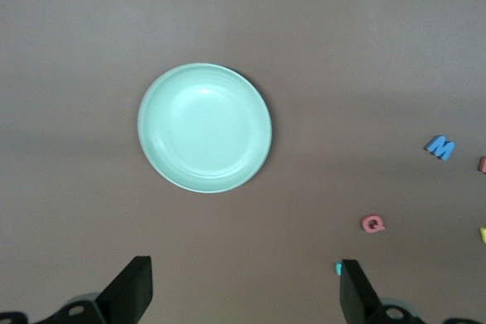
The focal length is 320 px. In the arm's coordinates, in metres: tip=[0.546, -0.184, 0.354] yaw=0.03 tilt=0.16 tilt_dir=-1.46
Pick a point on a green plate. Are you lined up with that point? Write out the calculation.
Green plate: at (204, 127)
Where the gripper would land: (257, 138)
Gap right in the picture ~ -0.082 m
Gap up in the picture ~ 0.018 m
Picture right, in the arm's axes = (cos(yaw), sin(yaw)) = (cos(0.03), sin(0.03)) = (1.000, 0.030)
Picture up, in the arm's axes = (-sin(yaw), cos(yaw)) = (-0.030, 1.000)
Move = gap right * picture right + gap up * picture up = -0.082 * (1.000, 0.030) + 0.018 * (-0.030, 1.000) = (-0.083, 0.016) m
Goal = tip + move = (0.546, -0.184) + (-0.083, 0.016) = (0.463, -0.168) m
Length of the move = sqrt((-0.083)**2 + 0.016**2) = 0.085 m
Lined up (within 0.02 m)? 0.085 >= 0.02, so no
